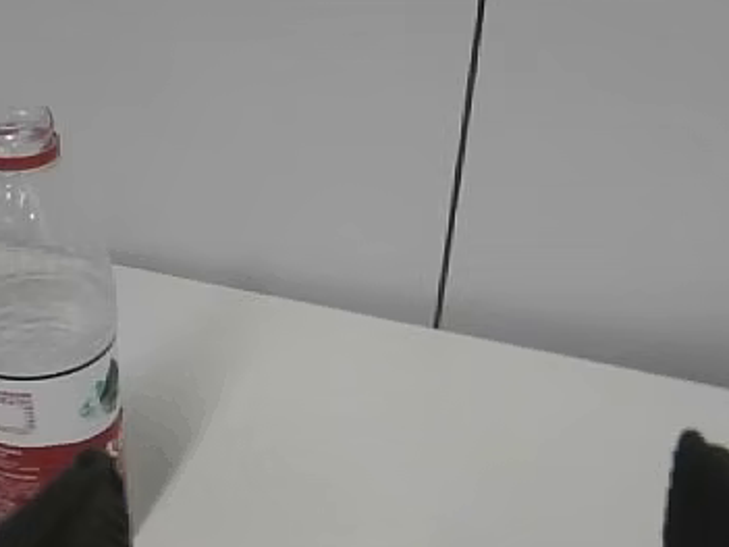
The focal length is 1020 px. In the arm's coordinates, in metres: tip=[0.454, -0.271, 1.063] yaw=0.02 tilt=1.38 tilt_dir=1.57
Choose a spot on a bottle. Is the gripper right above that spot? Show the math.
Bottle: at (34, 277)
Where the gripper would land: below the picture
Error right in the picture: about -0.115 m
Error up in the picture: about 0.246 m
Picture right, in the arm's axes = (cos(yaw), sin(yaw)) = (cos(0.02), sin(0.02)) = (1.000, 0.020)
Picture up, in the arm's axes = (-sin(yaw), cos(yaw)) = (-0.020, 1.000)
Move = error right * picture right + error up * picture up = -0.115 * (1.000, 0.020) + 0.246 * (-0.020, 1.000) = (-0.120, 0.244) m
Goal = tip + move = (0.454, -0.271) + (-0.120, 0.244) = (0.334, -0.027) m
Distance to move = sqrt((-0.120)^2 + 0.244^2) = 0.272 m
Lined up (within 0.02 m)? 0.272 >= 0.02, so no
